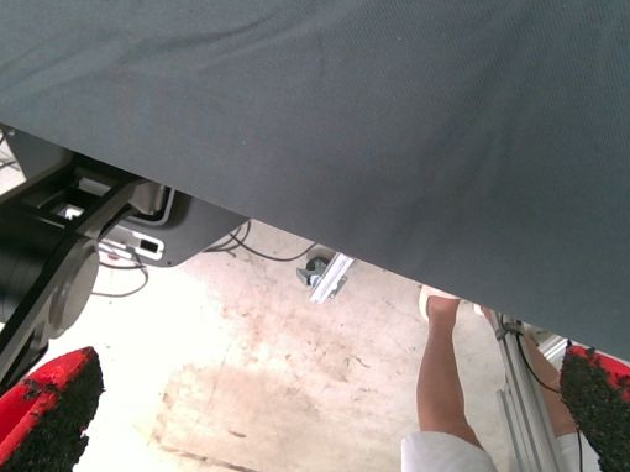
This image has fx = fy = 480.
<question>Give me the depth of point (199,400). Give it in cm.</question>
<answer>199</answer>
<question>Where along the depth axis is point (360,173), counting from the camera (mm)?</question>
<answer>218</answer>
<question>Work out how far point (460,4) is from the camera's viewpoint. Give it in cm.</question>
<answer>17</answer>
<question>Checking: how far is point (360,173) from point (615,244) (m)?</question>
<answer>0.13</answer>
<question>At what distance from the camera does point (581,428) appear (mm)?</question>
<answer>95</answer>
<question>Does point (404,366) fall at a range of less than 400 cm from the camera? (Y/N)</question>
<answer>Y</answer>
